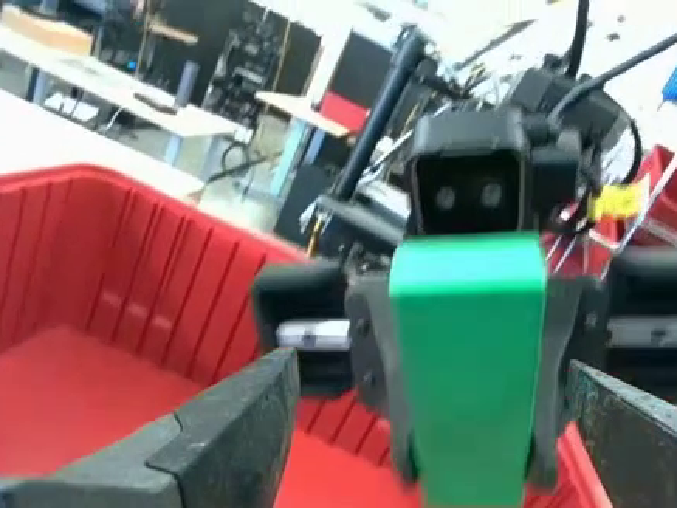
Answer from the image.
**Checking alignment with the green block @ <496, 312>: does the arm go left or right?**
right

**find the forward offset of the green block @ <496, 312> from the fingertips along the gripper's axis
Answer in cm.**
2.2 cm

